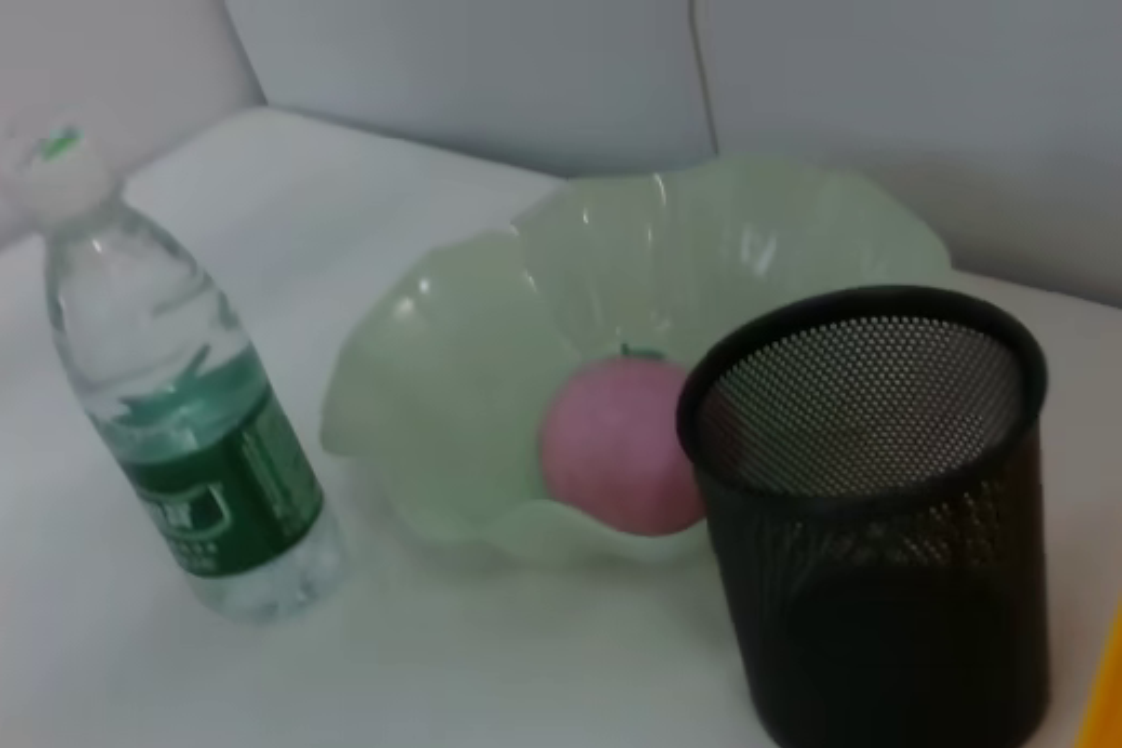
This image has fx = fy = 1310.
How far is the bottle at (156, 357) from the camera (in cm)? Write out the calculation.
Physical span ≈ 17.9 cm
Edge pixels: (38, 143), (297, 610)
Apparent span = √((297 - 38)² + (610 - 143)²) = 534 px
Distance from the camera = focal length × physical span / apparent span = 1310 × 17.9 / 534 = 43.9 cm
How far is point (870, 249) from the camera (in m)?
0.46
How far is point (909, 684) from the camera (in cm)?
32.0
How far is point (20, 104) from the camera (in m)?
0.82
